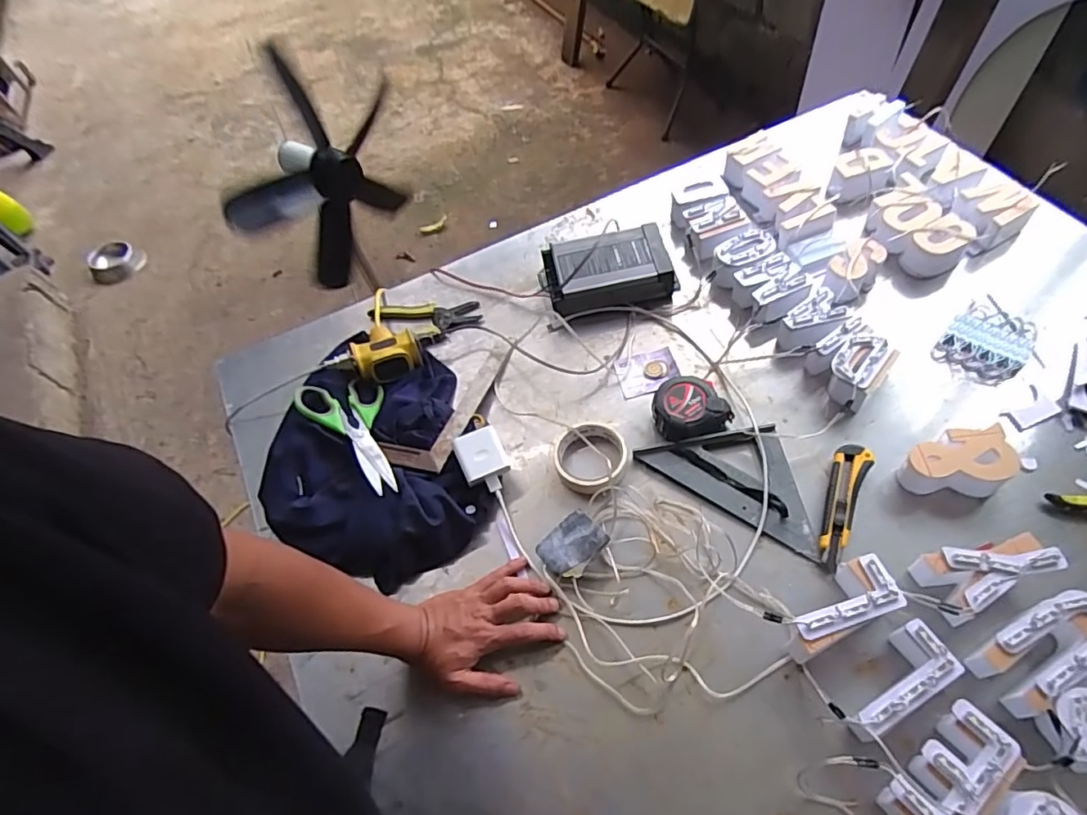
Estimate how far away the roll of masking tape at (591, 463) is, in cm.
69.5
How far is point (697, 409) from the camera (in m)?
0.692
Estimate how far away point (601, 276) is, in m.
0.807
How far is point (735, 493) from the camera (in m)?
0.662
